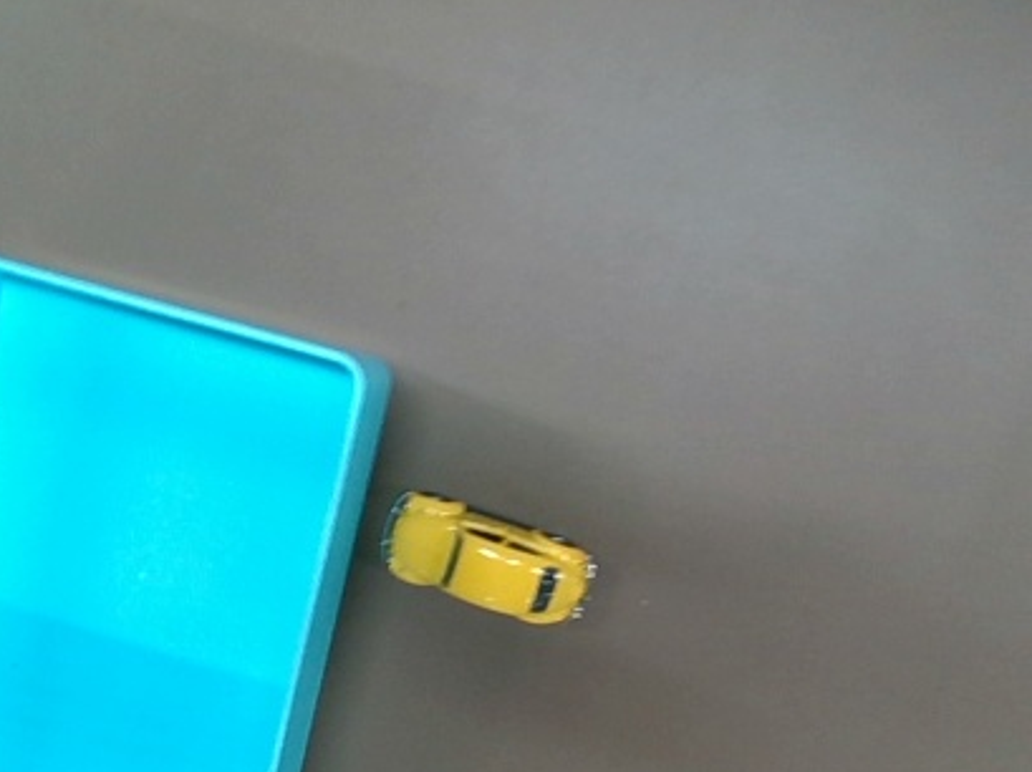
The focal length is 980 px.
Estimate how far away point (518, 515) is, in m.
0.531
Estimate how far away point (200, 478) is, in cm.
54.0
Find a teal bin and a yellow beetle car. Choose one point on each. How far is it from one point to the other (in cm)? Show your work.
Teal bin: at (89, 505), depth ≈ 54.9 cm
Yellow beetle car: at (498, 563), depth ≈ 49.3 cm
Difference in the image plane ≈ 23.3 cm
Depth difference = 54.9 - 49.3 = 5.6 cm
Total distance = √(difference in the image plane² + depth difference²) = √(23.3² + 5.6²) = 24.0 cm
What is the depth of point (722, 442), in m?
0.514
